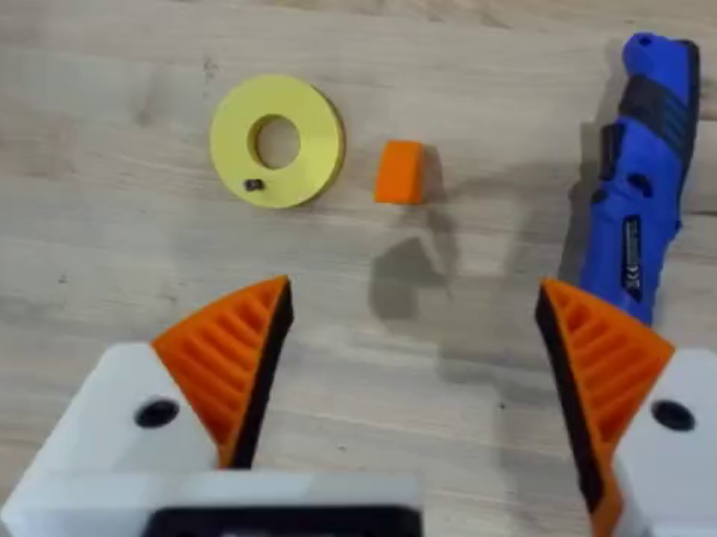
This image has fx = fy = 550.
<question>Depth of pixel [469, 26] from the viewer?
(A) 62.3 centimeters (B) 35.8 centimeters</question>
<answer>B</answer>
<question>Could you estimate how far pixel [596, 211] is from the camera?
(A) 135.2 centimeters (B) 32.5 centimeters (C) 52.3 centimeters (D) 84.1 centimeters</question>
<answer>B</answer>
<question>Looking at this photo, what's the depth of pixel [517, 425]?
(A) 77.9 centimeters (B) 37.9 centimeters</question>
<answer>B</answer>
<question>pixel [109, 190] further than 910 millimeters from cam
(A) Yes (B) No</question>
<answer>B</answer>
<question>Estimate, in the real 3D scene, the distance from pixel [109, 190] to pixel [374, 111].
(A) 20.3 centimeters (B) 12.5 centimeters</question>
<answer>A</answer>
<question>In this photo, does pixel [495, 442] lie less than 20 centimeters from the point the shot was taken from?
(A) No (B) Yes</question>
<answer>A</answer>
